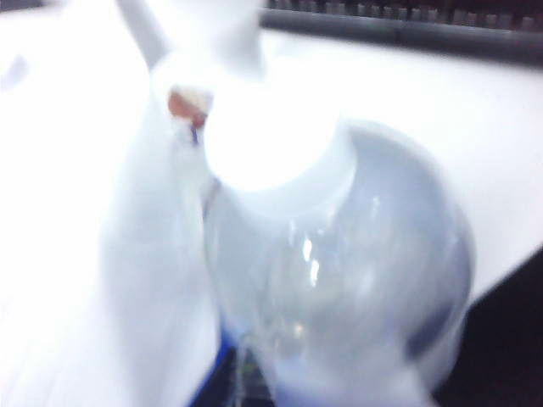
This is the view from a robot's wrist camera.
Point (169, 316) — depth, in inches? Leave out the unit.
8.4
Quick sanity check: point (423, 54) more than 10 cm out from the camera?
Yep
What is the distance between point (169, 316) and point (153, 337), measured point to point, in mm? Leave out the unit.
14
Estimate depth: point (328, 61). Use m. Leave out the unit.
0.299
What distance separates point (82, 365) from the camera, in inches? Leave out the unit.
8.5
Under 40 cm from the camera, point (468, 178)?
Yep
